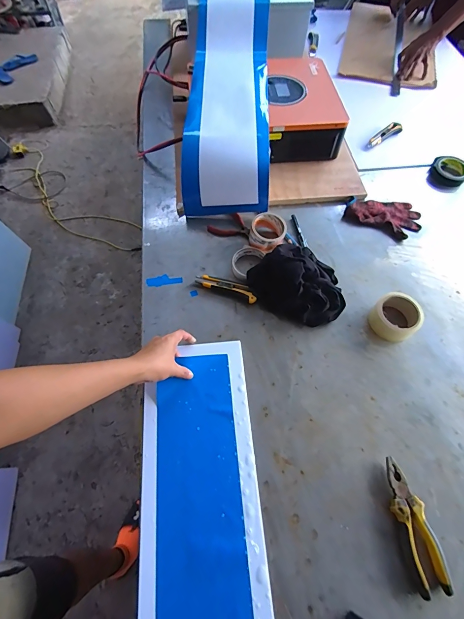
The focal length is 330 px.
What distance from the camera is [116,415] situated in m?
1.346

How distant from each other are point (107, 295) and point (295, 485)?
1.328 metres

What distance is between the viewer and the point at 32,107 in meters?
2.161

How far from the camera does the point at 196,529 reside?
544mm

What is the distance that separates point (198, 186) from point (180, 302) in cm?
33.0

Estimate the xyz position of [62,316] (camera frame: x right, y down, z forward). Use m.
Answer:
(-0.815, 0.034, 1.579)

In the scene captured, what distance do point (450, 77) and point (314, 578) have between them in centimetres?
157.2

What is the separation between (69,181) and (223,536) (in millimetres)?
2100

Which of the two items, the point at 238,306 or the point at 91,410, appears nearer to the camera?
the point at 238,306

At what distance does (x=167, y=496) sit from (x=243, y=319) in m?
0.371

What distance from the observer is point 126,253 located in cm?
174.6

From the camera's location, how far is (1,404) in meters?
0.353

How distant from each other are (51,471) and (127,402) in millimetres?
362

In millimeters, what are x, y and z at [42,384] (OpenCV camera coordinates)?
(-231, 91, 400)

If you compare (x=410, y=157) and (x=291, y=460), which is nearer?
(x=291, y=460)

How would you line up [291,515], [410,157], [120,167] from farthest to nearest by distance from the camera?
1. [120,167]
2. [410,157]
3. [291,515]

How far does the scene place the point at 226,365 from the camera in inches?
26.62

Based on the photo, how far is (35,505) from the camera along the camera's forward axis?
46.93 inches

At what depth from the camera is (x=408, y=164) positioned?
98.9 centimetres

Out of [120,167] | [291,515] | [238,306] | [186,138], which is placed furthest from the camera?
[120,167]

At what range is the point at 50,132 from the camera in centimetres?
223.7

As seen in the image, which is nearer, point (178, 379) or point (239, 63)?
point (178, 379)

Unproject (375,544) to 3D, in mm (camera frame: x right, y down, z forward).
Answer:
(232, 380, 530)
